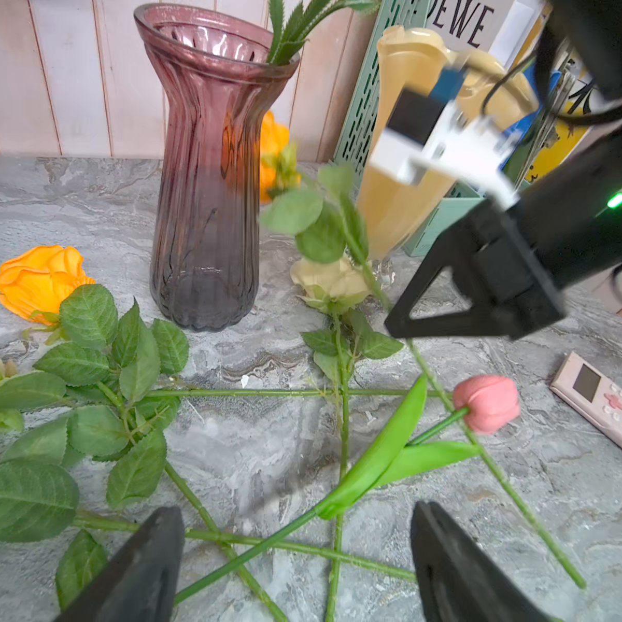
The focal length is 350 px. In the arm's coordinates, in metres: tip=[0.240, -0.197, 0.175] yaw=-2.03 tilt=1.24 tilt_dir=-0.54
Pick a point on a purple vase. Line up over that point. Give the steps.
Purple vase: pixel (207, 266)
Going straight down, the gripper lands at: (233, 602)
Offset right in the image ≈ -0.054 m
Offset up in the image ≈ 0.194 m
Image right, in the arm's axes = (cos(yaw), sin(yaw)) = (cos(-2.03), sin(-2.03)) = (-0.443, -0.896)
Image up, in the arm's axes = (-sin(yaw), cos(yaw)) = (0.896, -0.443)
Move = offset right · image right + offset up · image up = -0.054 · (-0.443, -0.896) + 0.194 · (0.896, -0.443) = (0.198, -0.038) m
Target = tip + move = (0.240, -0.197) + (0.198, -0.038) = (0.438, -0.235) m
Length of the move = √(0.198² + (-0.038)²) = 0.202 m
Lined up before the move (within 0.02 m)? 0.202 ≥ 0.02, so no
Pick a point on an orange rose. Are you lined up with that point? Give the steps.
Orange rose: pixel (37, 279)
Going straight down, the gripper lands at: (233, 602)
Offset right in the image ≈ -0.175 m
Offset up in the image ≈ 0.173 m
Image right, in the arm's axes = (cos(yaw), sin(yaw)) = (cos(-2.03), sin(-2.03)) = (-0.443, -0.896)
Image up, in the arm's axes = (-sin(yaw), cos(yaw)) = (0.896, -0.443)
Move = offset right · image right + offset up · image up = -0.175 · (-0.443, -0.896) + 0.173 · (0.896, -0.443) = (0.233, 0.080) m
Target = tip + move = (0.240, -0.197) + (0.233, 0.080) = (0.473, -0.117) m
Length of the move = √(0.233² + 0.080²) = 0.246 m
Lined up (within 0.02 m)? 0.246 ≥ 0.02, so no
